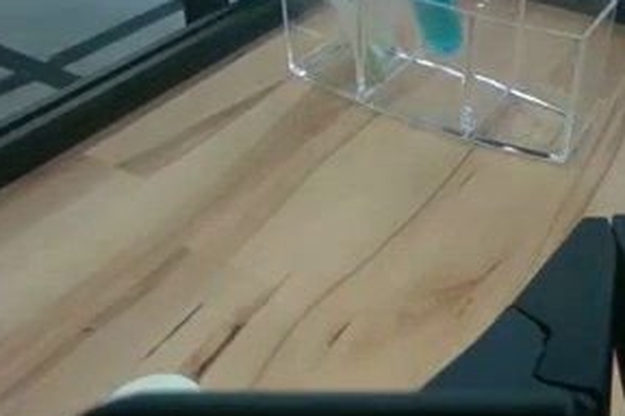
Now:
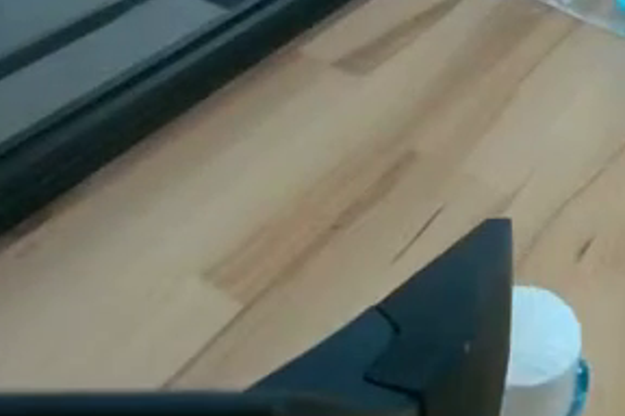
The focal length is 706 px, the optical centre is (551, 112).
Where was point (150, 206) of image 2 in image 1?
out of view
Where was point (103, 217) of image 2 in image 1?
out of view
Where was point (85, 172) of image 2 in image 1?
out of view
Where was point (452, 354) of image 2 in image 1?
on the gripper
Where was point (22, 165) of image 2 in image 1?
out of view
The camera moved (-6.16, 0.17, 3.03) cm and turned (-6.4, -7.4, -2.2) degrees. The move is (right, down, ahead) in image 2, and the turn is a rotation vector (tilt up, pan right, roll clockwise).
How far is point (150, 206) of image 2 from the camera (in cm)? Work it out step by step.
In image 1: out of view, so can't triangulate
Depth ≈ 26.4 cm
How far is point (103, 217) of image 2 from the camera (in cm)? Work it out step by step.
In image 1: out of view, so can't triangulate
Depth ≈ 25.8 cm
